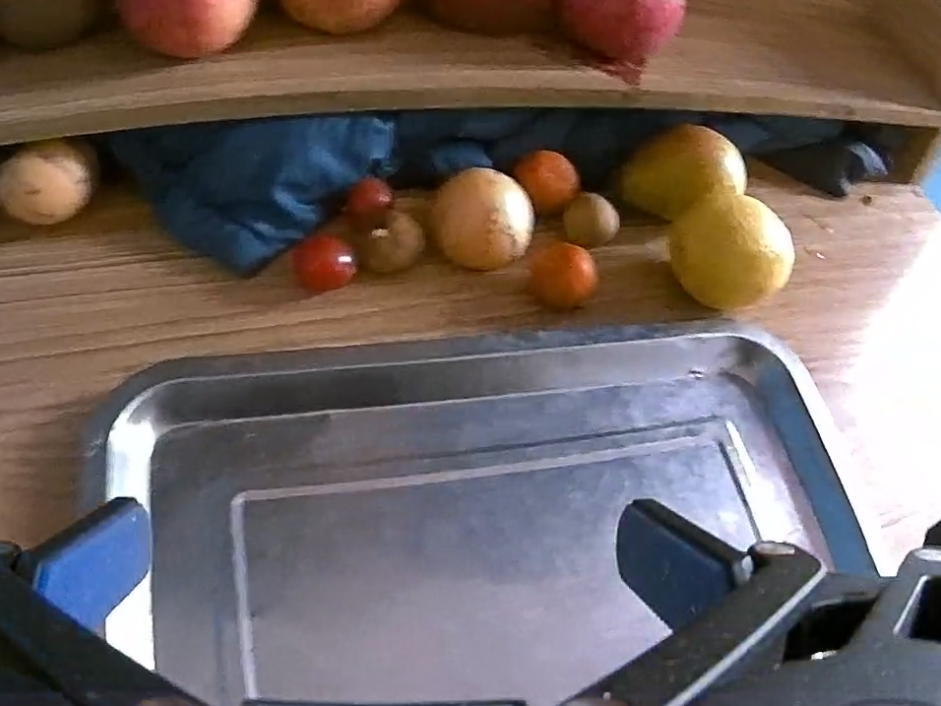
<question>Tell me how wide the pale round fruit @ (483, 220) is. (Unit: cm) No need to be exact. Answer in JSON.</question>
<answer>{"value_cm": 5}</answer>
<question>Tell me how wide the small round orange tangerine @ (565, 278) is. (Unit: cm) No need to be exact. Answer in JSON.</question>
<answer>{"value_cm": 3}</answer>
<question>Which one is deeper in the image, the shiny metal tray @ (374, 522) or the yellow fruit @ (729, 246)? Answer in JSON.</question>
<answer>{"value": "yellow fruit"}</answer>
